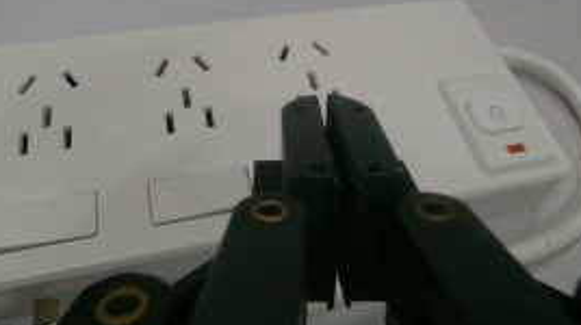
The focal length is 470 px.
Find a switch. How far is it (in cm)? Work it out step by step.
Pixel: (35, 222)
Edges: (35, 200), (42, 245)
Apparent size = √((42 - 35)² + (245 - 200)²) = 46 px
Physical size ≈ 1.3 cm
Depth = focal length × physical size / apparent size = 470 × 1.3 / 46 = 13.3 cm
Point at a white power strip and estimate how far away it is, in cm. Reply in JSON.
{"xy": [68, 150], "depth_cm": 14.2}
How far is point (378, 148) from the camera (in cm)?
8.7
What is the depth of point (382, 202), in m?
0.079
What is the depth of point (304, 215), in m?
0.072
